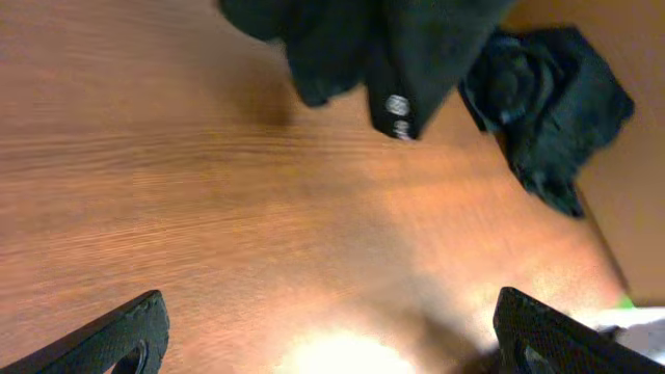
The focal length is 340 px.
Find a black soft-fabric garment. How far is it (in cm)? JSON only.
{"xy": [543, 94], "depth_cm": 63.2}
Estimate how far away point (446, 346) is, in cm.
42.4
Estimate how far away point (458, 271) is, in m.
0.485
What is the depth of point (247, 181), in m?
0.359
